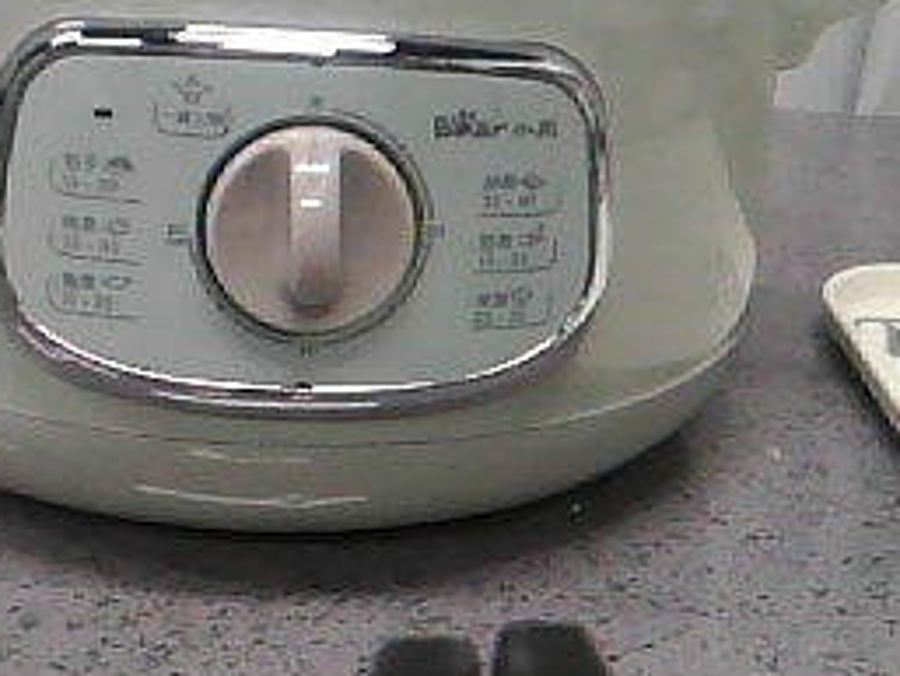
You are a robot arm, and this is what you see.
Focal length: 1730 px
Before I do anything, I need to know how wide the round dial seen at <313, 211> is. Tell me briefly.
Around 39 mm across.

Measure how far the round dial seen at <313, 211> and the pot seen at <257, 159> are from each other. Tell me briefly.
Approximately 14 mm.

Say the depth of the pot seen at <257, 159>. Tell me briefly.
Maybe 308 mm.

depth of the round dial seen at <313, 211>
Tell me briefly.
I'd say 306 mm.

